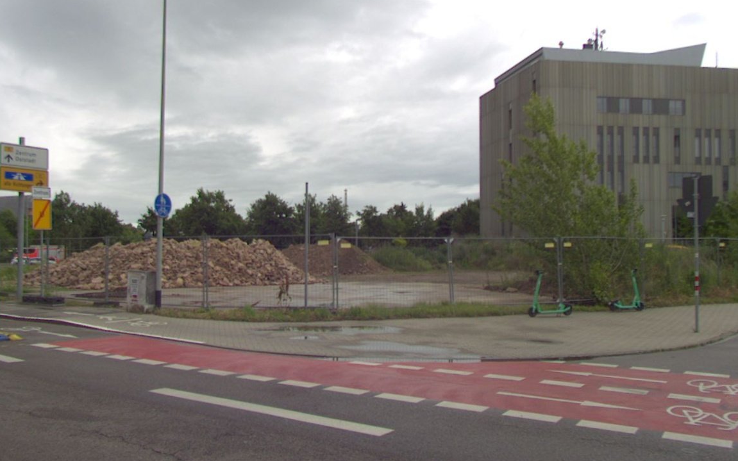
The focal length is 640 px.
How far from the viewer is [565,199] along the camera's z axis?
67.0ft

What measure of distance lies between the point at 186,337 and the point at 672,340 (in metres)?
9.06

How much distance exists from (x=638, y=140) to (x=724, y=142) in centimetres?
1127

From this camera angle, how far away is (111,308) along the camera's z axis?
16.9 m

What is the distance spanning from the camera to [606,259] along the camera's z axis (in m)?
20.9

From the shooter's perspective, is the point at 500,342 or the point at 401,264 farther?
the point at 401,264

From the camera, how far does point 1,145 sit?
20783mm

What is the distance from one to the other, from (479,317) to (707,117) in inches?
3032

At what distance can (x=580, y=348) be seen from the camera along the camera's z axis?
11.2 metres

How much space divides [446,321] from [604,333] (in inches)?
138

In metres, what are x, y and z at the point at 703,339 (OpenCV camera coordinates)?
(6.26, 2.01, 12.79)

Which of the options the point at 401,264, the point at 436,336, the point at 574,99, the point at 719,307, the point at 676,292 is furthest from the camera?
the point at 574,99

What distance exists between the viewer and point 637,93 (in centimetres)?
7967

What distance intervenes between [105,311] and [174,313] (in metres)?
2.14

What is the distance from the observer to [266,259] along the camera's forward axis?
1301 inches

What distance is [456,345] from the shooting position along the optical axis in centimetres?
1140

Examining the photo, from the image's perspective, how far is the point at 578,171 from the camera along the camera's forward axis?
21853 mm

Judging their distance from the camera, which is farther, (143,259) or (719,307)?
(143,259)

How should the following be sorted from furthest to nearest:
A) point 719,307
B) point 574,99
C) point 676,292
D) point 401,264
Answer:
1. point 574,99
2. point 401,264
3. point 676,292
4. point 719,307

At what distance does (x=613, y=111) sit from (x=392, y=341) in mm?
74074

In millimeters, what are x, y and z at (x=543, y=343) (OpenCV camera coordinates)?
(3093, 1989, 11878)

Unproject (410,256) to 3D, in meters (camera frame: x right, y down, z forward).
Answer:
(3.32, 2.13, 53.93)

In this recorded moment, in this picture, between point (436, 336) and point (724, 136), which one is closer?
point (436, 336)
